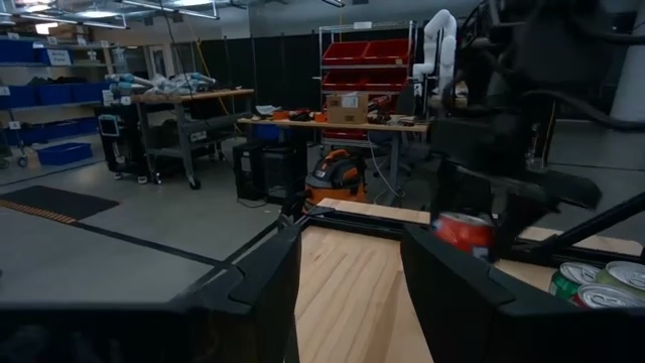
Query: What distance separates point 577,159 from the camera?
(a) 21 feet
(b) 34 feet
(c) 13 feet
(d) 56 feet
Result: c
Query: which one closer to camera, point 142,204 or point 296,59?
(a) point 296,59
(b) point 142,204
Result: b
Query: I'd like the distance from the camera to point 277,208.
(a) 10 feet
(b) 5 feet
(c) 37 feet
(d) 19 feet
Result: a
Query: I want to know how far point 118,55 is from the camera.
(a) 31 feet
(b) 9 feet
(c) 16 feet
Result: c
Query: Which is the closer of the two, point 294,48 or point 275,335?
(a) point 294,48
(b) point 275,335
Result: b
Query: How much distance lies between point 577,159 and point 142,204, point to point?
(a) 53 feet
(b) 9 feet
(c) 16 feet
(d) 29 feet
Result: c
